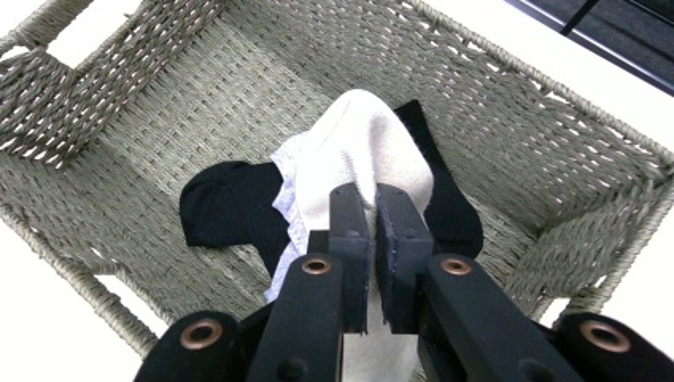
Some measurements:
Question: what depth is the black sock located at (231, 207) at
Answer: 29.7 centimetres.

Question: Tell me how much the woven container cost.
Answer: Can't tell its price from the photo.

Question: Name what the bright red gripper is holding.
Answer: The gripper is black; it holds whitish knit fabric.

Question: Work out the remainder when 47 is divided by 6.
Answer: The remainder is 5.

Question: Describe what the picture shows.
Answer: A black gripper is grasping a whitish knit item above dark fabric items in a grey-green woven basket.

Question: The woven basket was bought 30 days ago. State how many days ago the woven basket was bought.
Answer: The woven basket was bought 30 days ago.

